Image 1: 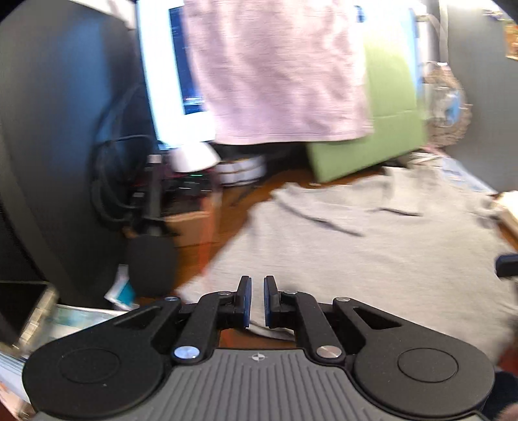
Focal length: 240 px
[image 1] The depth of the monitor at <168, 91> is 35.5 centimetres.
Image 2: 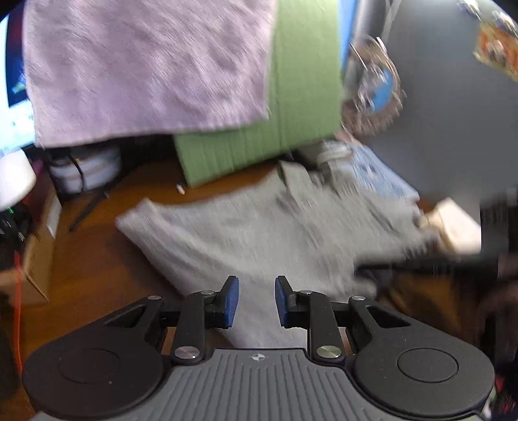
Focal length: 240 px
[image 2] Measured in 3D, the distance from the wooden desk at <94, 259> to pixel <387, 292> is 33.7 centimetres.
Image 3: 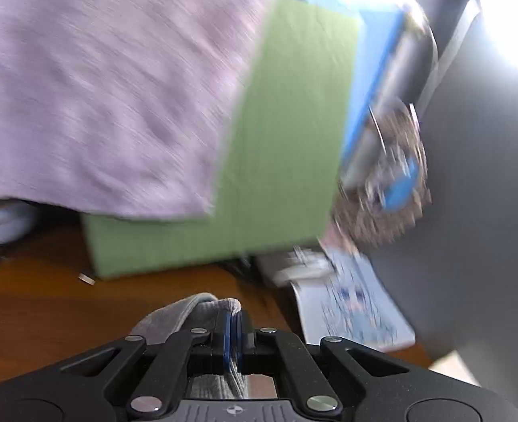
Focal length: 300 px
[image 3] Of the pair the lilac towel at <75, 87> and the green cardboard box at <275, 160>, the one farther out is the green cardboard box.
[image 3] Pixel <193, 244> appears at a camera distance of 32.7 centimetres.
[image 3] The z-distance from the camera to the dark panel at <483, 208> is 33.2 centimetres.
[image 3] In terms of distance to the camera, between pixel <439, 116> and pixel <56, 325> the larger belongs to pixel <439, 116>.
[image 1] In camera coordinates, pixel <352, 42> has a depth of 32.9 centimetres.
